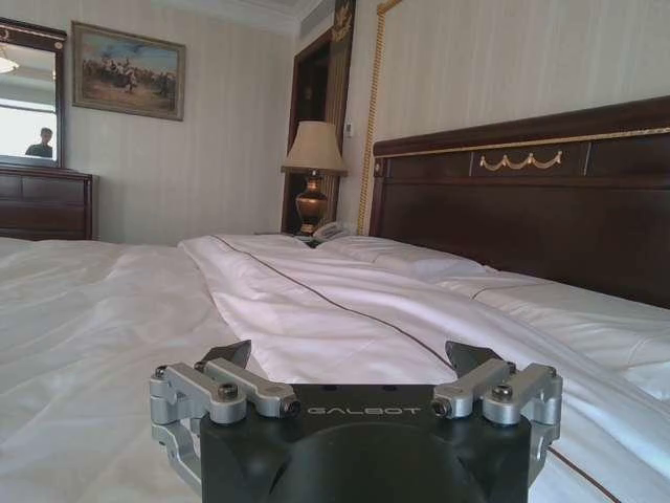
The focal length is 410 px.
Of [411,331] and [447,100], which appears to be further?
[447,100]

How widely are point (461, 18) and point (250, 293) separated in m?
1.594

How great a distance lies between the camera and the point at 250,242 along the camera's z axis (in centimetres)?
138.3

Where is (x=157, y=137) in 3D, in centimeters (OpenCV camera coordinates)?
(-140.8, -95.7, 333.0)

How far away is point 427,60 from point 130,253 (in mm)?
1584

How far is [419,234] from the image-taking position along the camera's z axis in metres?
1.924

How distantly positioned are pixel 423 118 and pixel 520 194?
2.458 feet

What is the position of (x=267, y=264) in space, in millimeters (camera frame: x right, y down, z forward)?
(-153, 23, 1002)

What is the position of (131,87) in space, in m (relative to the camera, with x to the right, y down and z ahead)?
(-1.558, -1.314, 3.189)

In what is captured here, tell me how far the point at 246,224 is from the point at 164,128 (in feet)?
3.423

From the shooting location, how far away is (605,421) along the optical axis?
41.6 cm

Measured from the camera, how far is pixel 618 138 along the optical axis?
1.125 m

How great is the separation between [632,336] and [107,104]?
3.559 m

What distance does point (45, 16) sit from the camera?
290.5 cm

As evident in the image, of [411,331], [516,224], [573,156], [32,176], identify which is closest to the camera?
[411,331]

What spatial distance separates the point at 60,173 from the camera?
2708mm

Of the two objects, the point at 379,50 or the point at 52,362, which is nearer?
the point at 52,362

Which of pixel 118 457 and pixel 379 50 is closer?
pixel 118 457

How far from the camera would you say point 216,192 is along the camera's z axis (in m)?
3.590

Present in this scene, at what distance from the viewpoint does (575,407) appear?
432 millimetres

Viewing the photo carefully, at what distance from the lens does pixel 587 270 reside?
119.8cm

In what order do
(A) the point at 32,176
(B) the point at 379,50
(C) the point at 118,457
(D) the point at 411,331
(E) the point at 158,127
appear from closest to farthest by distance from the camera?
(C) the point at 118,457, (D) the point at 411,331, (B) the point at 379,50, (A) the point at 32,176, (E) the point at 158,127

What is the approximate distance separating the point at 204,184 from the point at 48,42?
4.753ft
